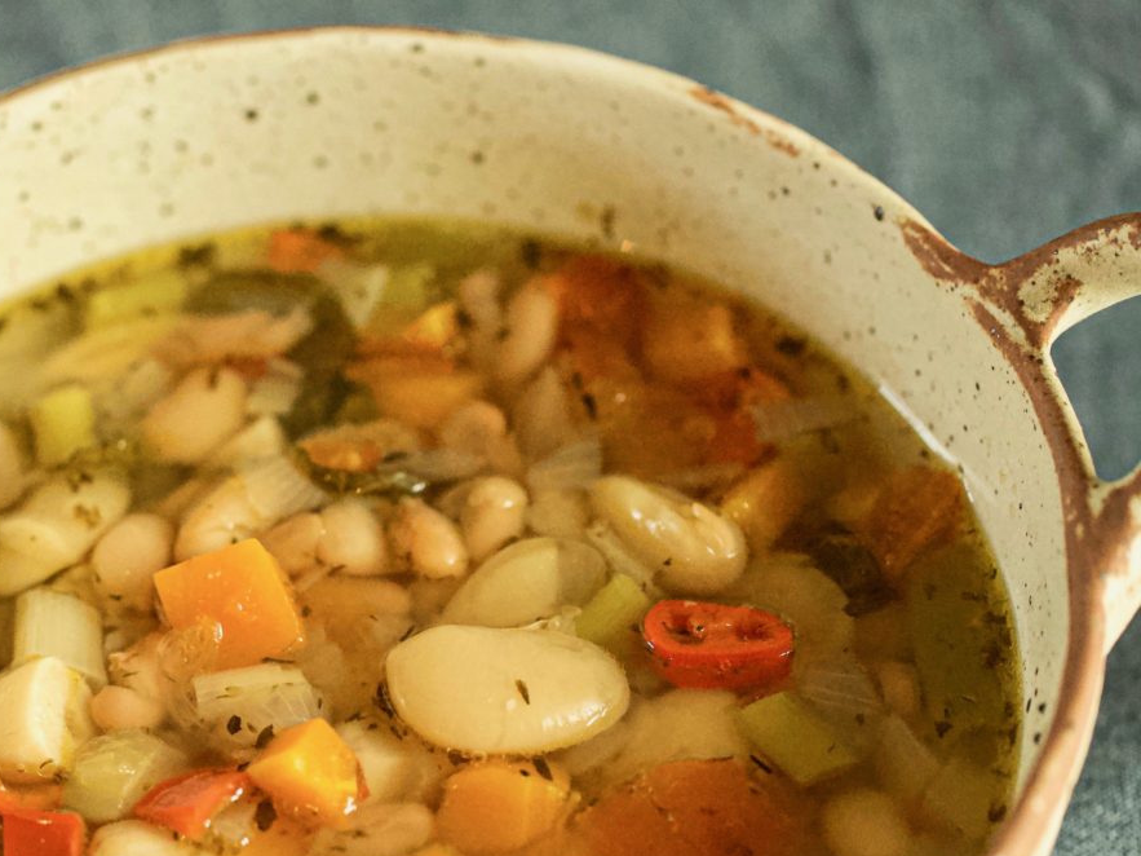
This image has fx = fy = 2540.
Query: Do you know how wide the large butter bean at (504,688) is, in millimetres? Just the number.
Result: 13
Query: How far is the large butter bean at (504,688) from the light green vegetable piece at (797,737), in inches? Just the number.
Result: 1.2
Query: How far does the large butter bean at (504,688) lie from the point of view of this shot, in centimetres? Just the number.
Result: 26.6
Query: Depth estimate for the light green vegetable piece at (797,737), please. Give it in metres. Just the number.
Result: 0.267
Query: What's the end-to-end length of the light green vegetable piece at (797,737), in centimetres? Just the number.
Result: 1.3
